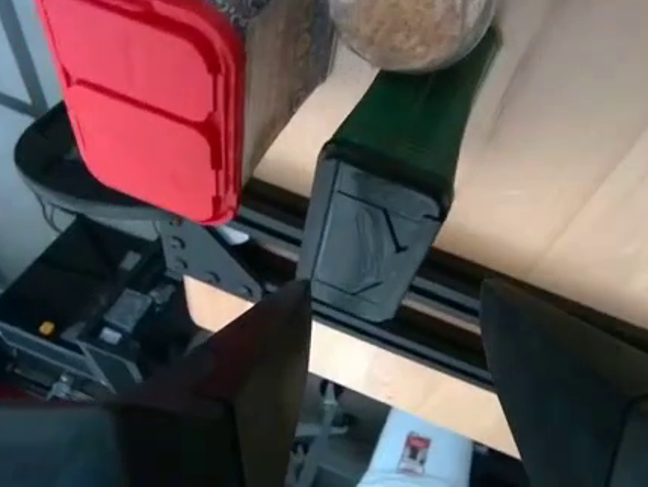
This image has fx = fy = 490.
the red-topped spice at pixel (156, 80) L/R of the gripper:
Left.
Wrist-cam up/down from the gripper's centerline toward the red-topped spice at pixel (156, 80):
Up.
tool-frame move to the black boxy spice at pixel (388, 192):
Left by 3 millimeters / up by 26 millimeters / back by 0 millimeters.
